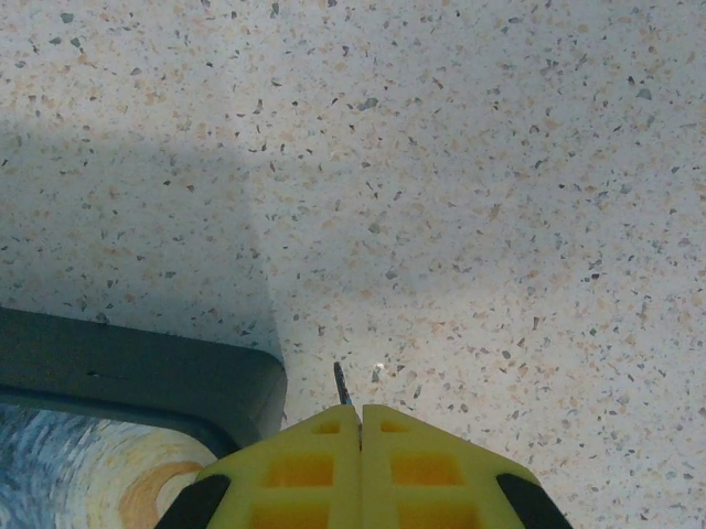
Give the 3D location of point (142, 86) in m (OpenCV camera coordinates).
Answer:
(-0.074, -0.064, 0.150)

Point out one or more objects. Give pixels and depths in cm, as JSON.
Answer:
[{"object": "key", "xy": [341, 384], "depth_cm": 15.2}]

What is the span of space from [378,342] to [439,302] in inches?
1.02

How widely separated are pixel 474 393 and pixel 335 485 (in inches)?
4.14

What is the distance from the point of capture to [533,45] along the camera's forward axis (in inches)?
6.08

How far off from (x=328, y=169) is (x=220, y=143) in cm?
3.9

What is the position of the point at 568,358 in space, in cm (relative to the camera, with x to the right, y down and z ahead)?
(7.8, 3.3, 15.6)

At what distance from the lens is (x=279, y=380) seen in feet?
0.467

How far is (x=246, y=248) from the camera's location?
152 mm

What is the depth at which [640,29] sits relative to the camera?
6.14 inches

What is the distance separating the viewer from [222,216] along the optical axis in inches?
5.96

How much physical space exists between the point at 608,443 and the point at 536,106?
12.6 centimetres

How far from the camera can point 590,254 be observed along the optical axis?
6.15 inches

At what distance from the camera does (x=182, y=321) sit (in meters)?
0.151

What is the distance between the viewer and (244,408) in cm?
10.6
